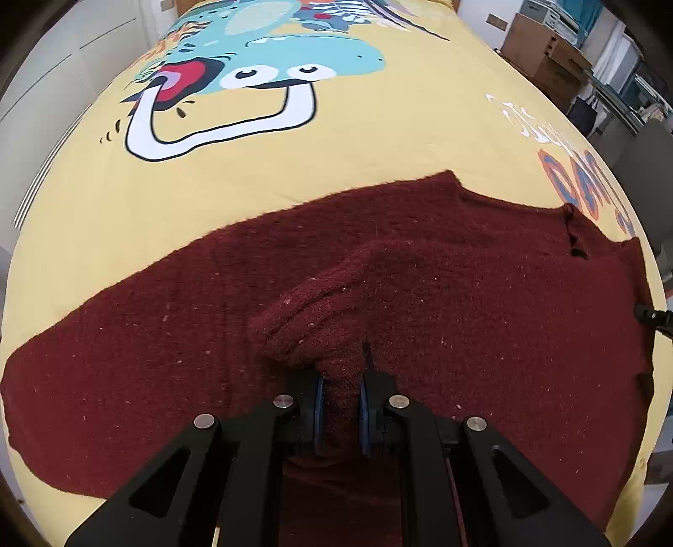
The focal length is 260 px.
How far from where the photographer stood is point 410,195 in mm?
161

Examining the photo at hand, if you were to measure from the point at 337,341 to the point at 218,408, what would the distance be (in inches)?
2.85

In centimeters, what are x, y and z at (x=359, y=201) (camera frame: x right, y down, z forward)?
(1.4, -5.1, 15.7)

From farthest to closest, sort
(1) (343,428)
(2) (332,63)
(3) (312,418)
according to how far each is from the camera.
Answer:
(2) (332,63), (1) (343,428), (3) (312,418)

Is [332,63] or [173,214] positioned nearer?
[173,214]

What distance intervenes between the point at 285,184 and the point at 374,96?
0.18 metres

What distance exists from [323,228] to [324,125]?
131 millimetres

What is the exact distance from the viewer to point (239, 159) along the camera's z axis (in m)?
0.19

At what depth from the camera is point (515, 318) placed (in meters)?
0.14

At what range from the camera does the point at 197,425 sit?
6.2cm

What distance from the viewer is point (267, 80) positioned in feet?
0.82

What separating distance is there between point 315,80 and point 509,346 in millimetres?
346

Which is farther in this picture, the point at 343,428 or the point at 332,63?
the point at 332,63

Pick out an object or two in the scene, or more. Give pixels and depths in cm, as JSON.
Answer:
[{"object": "yellow cloth", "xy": [379, 139], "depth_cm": 20.8}, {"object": "dark red knitted sweater", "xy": [484, 303], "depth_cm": 14.4}, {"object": "cartoon dinosaur", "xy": [269, 70], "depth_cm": 26.4}]

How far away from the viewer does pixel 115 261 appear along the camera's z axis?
153 millimetres

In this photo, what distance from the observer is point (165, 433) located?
0.337 ft

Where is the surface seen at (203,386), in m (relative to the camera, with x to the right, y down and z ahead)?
(-0.071, 0.055, 0.117)

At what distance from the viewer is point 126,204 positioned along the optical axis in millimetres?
172
